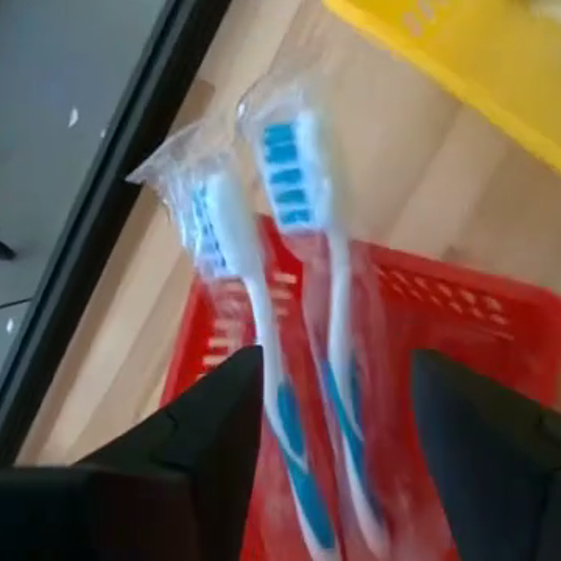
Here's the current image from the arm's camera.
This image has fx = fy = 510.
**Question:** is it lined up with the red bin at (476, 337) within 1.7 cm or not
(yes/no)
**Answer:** No.

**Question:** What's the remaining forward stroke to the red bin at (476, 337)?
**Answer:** ~3.5 cm.

